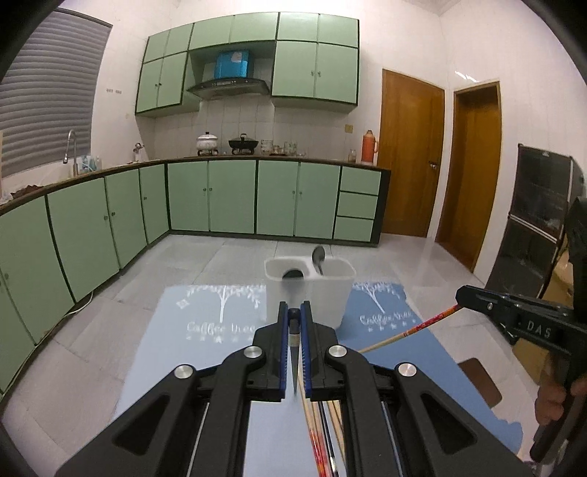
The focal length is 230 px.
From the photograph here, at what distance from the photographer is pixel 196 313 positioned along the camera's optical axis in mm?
409

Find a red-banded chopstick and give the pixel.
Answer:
[410,331]

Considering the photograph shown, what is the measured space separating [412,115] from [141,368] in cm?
297.7

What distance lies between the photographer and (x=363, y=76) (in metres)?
1.866

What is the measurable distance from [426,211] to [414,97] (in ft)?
4.779

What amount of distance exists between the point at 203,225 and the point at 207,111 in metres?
1.349

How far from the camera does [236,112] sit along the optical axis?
6.876 ft

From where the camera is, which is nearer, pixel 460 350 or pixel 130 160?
pixel 460 350

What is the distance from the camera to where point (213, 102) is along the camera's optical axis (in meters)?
2.037

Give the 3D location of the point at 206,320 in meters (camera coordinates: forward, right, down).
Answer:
(0.395, -0.168, 0.136)

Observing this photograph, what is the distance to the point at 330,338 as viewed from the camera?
9.1 centimetres

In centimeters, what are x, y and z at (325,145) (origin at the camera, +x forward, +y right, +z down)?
(223.7, 34.3, -113.0)

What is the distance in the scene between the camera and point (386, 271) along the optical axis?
67.55 inches

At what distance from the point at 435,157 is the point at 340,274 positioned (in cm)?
271.8

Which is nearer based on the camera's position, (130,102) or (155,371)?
(155,371)

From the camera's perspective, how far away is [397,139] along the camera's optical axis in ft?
7.075

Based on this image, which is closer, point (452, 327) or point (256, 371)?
point (256, 371)

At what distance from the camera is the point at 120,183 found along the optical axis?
3.981 feet
